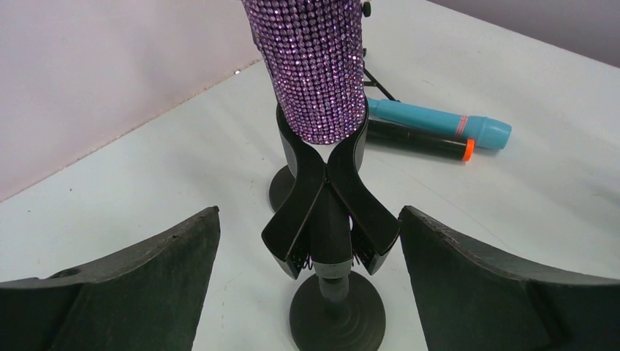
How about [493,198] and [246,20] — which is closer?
[493,198]

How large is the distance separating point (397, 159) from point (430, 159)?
0.162 ft

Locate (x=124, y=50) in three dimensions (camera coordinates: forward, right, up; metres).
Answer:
(0.547, -0.329, 0.219)

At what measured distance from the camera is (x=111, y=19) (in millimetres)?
509

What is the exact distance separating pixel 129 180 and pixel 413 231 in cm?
54.0

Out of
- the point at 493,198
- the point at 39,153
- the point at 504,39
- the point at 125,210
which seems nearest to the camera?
the point at 493,198

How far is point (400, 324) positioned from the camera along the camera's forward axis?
0.354m

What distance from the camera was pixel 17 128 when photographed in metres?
0.514

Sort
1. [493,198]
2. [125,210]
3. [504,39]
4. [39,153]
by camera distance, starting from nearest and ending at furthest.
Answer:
[493,198] < [125,210] < [39,153] < [504,39]

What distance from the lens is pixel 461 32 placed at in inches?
26.25

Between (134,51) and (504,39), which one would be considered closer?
(134,51)

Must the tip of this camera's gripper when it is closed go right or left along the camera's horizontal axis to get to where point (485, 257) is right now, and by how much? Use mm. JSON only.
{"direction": "right", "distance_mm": 49}

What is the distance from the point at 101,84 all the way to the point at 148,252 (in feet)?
1.951

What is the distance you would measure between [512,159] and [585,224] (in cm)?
12.0

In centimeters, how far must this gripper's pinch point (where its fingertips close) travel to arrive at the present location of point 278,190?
32.3

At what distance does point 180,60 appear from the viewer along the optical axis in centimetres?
61.8

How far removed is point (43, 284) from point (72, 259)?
50.6 cm

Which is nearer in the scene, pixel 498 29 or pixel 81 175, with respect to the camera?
pixel 81 175

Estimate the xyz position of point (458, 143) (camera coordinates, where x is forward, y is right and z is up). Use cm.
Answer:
(45.9, 21.5, 4.7)

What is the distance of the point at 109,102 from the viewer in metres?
0.578

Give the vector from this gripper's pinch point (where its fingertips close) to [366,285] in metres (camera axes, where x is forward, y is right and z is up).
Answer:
(0.226, 0.067, -0.112)

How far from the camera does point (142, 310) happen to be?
82mm

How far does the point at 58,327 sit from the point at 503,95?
2.097ft

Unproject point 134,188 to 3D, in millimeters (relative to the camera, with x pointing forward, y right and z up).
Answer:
(523, -297, -21)

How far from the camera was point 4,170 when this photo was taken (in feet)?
1.758

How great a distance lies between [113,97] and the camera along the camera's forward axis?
0.579 metres

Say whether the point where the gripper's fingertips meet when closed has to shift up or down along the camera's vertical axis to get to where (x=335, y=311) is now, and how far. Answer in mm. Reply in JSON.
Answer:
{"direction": "down", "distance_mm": 137}
